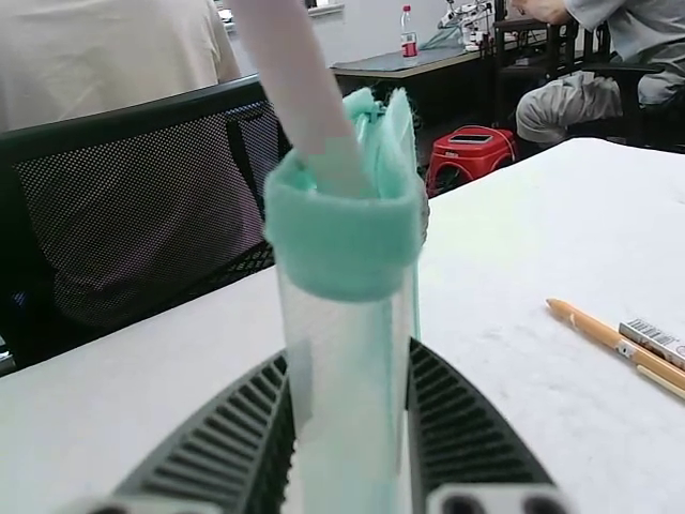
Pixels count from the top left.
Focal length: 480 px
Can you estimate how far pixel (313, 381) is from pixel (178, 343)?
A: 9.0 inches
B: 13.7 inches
B
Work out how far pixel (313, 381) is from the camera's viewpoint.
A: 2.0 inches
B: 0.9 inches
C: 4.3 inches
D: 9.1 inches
C
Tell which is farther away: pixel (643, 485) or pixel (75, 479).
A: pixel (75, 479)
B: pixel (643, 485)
A
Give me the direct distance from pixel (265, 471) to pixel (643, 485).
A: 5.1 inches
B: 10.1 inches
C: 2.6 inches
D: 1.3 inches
B
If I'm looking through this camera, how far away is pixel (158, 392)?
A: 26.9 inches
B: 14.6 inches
B
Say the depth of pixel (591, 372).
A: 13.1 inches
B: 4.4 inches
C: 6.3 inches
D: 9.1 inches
A
